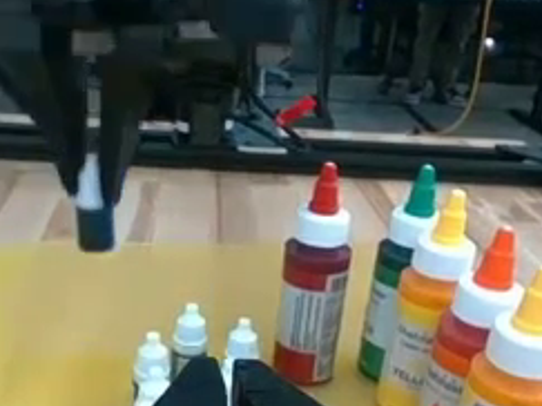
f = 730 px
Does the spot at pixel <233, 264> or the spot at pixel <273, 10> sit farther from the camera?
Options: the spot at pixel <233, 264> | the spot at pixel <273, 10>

the spot at pixel <233, 264>

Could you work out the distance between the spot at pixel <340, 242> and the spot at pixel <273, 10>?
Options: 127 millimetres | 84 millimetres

127 millimetres

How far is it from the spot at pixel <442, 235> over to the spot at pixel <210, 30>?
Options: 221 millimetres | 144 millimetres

144 millimetres

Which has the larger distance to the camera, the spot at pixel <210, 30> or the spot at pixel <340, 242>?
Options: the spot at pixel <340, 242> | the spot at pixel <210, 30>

the spot at pixel <340, 242>

